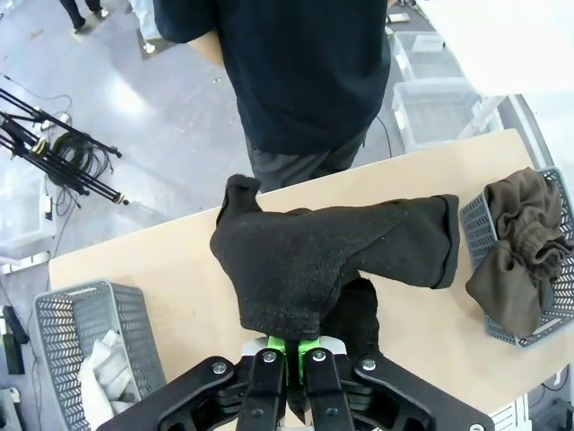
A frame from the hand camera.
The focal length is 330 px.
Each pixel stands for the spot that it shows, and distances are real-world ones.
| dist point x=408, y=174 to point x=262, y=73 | 34.7 cm |
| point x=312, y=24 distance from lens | 40.1 cm |
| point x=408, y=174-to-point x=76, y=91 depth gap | 123.1 cm |
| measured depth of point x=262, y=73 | 48.5 cm |
